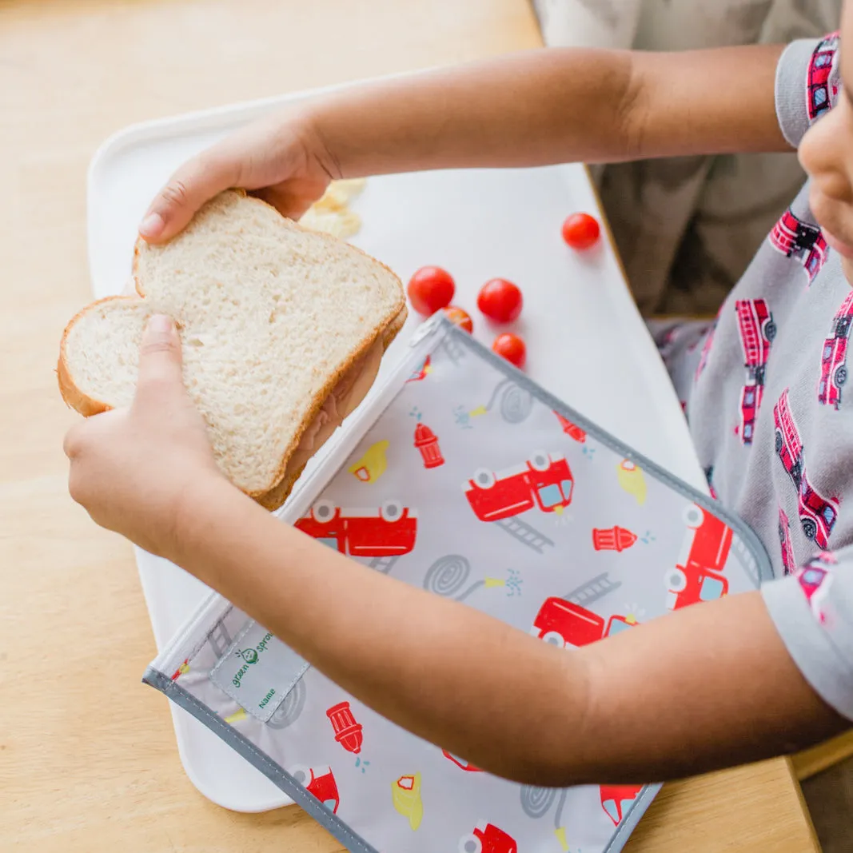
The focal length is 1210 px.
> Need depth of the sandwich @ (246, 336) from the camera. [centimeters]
44.8 cm.
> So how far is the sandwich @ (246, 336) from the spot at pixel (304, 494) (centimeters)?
6.2 cm.
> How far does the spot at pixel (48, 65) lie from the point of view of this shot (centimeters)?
53.4 cm.
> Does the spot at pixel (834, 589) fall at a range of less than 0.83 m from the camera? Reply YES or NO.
YES.
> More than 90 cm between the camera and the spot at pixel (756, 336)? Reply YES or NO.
NO.
